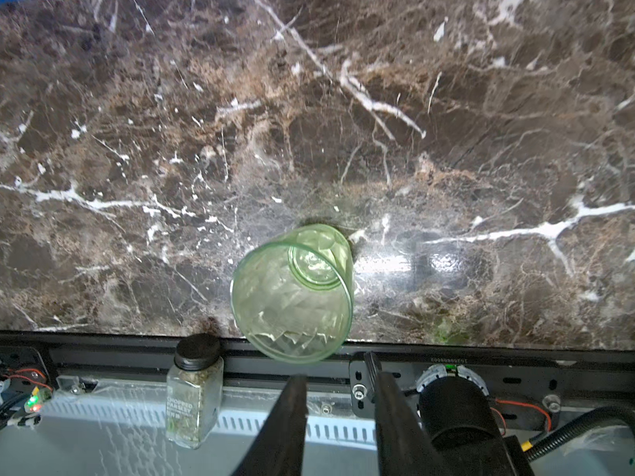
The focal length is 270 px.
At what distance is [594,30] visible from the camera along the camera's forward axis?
165 millimetres

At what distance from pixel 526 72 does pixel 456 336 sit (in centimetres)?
21.5

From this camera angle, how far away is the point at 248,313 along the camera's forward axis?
0.20 m

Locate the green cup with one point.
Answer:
[292, 294]

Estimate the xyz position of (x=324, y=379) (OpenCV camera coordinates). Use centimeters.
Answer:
(0.9, 14.7, 29.7)

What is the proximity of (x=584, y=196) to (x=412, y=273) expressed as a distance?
14.5cm

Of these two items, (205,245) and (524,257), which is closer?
(524,257)

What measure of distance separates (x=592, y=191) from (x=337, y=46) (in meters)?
0.23

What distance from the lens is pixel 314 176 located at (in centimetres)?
24.2

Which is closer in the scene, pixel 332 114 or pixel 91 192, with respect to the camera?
pixel 332 114

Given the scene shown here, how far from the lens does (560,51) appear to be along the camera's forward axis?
0.17 meters

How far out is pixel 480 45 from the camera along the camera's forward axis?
0.18 meters

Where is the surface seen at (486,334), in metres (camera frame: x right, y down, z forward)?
(0.162, 0.086, 0.240)

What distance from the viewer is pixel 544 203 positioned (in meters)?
0.20

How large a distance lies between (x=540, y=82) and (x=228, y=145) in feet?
0.84

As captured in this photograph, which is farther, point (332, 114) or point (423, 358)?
point (423, 358)

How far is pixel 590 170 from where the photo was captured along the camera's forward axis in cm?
18.6

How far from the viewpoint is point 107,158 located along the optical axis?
29.0 centimetres
